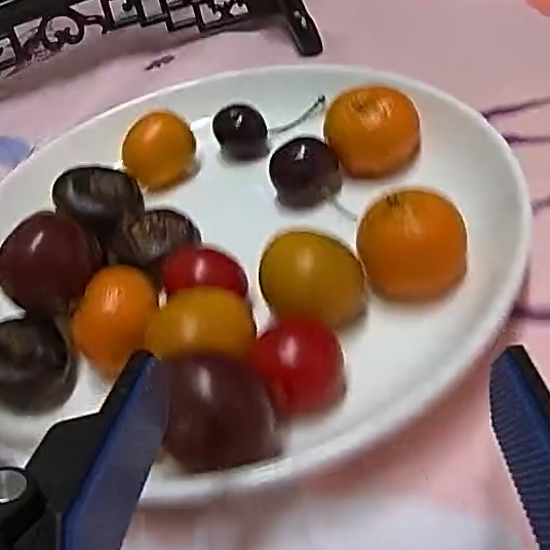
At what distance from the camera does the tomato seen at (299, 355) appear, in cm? about 18.9 cm
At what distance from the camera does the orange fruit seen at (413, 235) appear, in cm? about 21.7 cm
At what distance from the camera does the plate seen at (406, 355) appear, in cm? about 21.3 cm
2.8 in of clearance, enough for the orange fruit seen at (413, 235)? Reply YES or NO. YES
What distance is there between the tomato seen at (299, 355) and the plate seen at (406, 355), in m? about 0.043 m
